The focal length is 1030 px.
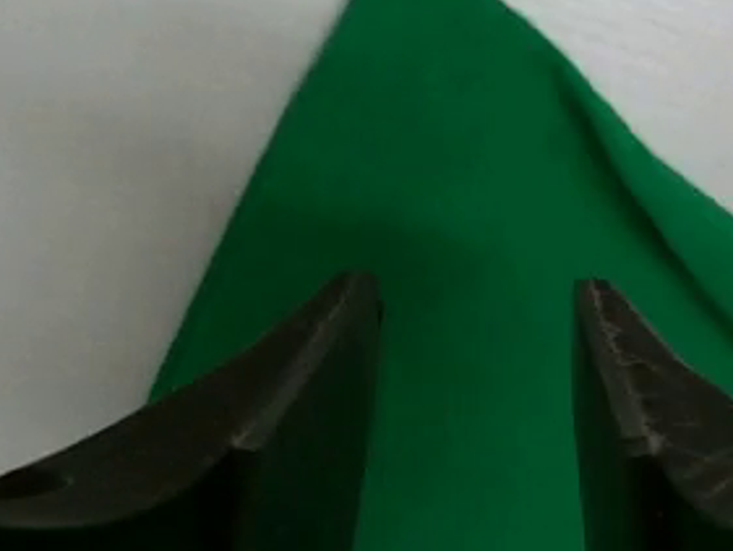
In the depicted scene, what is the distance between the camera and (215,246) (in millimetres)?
205

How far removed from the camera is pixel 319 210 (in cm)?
20.3

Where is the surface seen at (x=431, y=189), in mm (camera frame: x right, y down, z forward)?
(13, -17, 203)

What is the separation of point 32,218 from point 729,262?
14.0cm

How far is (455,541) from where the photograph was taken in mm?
228

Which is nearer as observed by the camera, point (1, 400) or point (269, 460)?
point (269, 460)

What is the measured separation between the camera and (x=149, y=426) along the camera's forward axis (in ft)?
0.310

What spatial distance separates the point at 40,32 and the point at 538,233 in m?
0.101

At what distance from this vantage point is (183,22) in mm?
191

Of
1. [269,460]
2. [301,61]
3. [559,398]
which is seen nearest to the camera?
[269,460]

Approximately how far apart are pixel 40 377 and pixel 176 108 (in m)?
0.059

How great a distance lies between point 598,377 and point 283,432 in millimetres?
34

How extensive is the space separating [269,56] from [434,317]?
6.2 cm

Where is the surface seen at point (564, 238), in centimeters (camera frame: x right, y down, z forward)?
(4.1, -0.8, 20.7)

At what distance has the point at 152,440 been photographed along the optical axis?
9.1 centimetres

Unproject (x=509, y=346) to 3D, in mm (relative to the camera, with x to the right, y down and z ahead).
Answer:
(30, 15, 214)

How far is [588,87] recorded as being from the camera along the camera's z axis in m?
0.197

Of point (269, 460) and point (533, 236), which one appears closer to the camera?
point (269, 460)

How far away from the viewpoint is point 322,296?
5.33 inches

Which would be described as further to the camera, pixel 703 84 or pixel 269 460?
pixel 703 84

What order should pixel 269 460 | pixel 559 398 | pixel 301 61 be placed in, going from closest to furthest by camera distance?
pixel 269 460 < pixel 301 61 < pixel 559 398

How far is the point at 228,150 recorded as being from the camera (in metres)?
0.199
